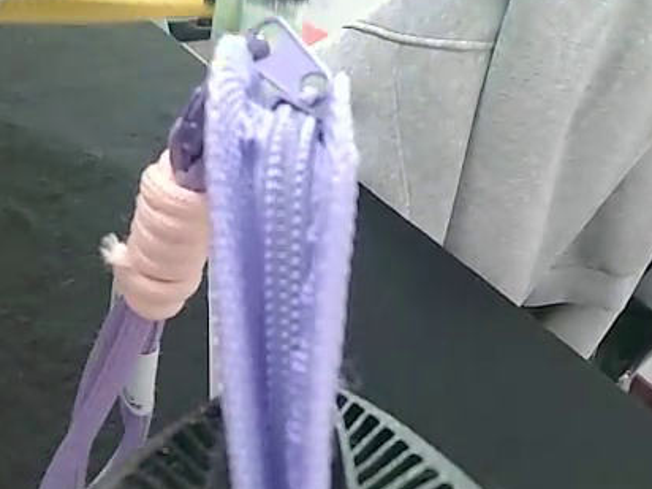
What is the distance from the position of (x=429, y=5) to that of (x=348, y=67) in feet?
0.269

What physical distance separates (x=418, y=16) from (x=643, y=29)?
0.569 ft

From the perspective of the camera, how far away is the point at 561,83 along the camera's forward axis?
0.536 metres

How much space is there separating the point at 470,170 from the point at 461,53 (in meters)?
0.093

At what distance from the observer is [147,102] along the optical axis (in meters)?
0.558

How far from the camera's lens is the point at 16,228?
1.328ft

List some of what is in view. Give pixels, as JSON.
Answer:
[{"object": "pink knot", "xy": [159, 252]}, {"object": "purple pouch", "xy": [280, 299]}, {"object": "purple strap", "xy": [95, 426]}]

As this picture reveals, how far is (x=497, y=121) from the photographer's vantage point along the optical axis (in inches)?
21.65

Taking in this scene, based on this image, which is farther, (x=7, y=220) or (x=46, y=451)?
(x=7, y=220)

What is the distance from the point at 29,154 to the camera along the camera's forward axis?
459mm

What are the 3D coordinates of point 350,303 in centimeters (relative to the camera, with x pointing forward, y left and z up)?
(46.5, -1.6, -3.8)

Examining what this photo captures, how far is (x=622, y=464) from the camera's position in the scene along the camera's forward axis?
1.461 feet

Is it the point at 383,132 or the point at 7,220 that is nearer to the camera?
the point at 7,220

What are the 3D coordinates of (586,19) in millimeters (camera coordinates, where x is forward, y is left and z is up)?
(518, -186, 160)

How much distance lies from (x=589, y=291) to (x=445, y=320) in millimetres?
342

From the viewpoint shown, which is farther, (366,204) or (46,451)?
(366,204)

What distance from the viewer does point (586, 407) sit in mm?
475

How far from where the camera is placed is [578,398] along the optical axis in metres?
0.480
